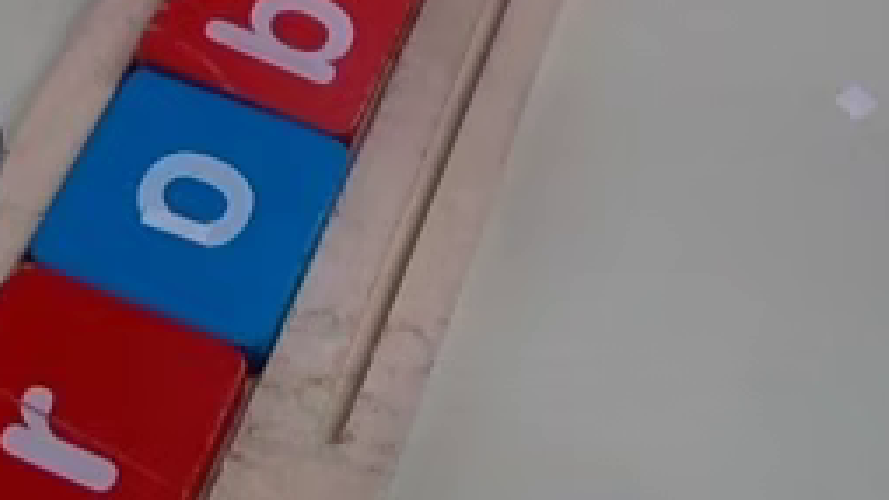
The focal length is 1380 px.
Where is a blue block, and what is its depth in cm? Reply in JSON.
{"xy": [194, 201], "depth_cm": 16.4}
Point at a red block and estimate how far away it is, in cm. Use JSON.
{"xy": [92, 417], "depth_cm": 14.8}
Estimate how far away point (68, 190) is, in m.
0.163
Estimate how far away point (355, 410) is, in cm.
15.5
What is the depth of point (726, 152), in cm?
18.3
